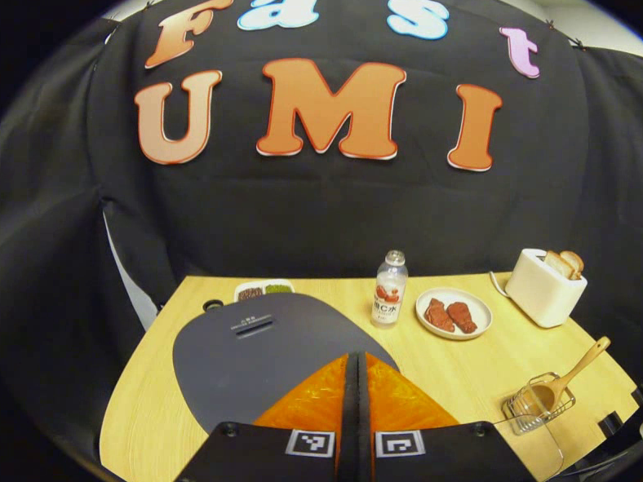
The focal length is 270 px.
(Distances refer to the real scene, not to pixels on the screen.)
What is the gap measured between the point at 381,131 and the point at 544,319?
2.202ft

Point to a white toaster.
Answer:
[545, 286]

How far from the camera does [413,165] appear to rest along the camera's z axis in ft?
2.049

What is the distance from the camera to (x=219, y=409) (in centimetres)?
13.4

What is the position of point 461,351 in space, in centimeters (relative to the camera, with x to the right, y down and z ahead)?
(29.0, 26.4, 44.6)

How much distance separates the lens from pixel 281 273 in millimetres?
806

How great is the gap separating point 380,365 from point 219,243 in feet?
2.440

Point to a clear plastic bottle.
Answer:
[390, 289]

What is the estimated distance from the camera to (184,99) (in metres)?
0.549

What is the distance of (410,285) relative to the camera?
0.722 meters

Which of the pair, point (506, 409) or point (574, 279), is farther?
point (574, 279)

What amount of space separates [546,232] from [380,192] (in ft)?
2.138

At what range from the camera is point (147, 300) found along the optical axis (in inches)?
34.98

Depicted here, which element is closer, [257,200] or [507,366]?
[507,366]

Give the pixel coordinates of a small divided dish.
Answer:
(263, 288)

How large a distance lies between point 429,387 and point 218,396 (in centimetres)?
38.8

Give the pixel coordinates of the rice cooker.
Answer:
(255, 353)

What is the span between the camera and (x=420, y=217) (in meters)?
0.693

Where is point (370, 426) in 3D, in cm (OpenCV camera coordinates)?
(1.5, 7.4, 6.9)

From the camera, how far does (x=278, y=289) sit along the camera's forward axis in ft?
2.280
